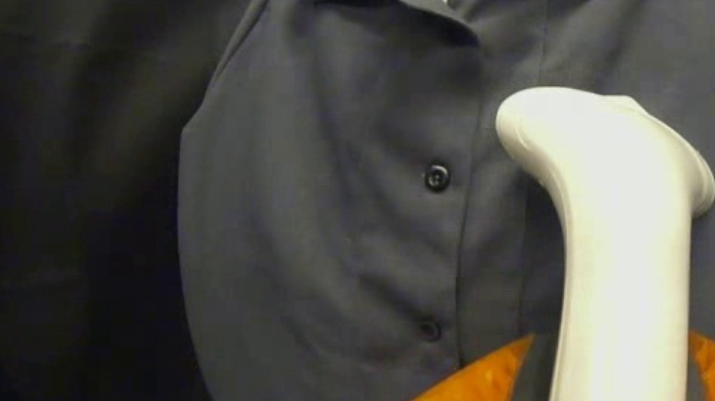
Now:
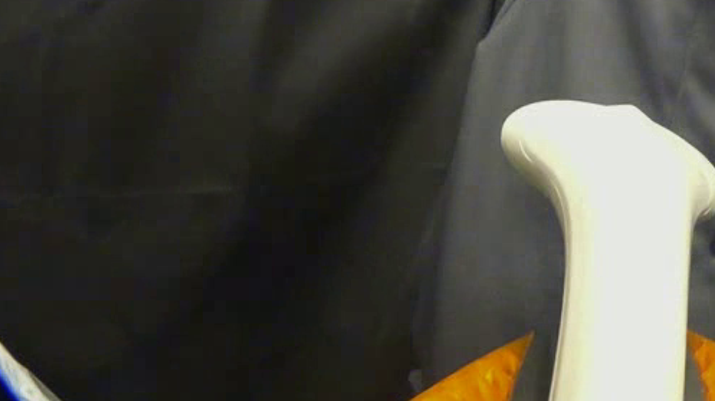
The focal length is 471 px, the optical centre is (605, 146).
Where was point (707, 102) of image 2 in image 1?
[390, 169]
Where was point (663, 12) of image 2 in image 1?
[348, 67]
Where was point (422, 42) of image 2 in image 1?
hidden
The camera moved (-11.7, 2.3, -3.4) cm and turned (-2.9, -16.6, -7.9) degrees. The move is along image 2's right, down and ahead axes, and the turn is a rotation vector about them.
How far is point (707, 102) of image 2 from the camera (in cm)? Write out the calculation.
In image 1: (390, 169)
Lens distortion: too large to triangulate
Depth: about 31.8 cm
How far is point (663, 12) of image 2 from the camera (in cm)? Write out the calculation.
In image 1: (348, 67)
Lens distortion: too large to triangulate
Depth: about 33.6 cm
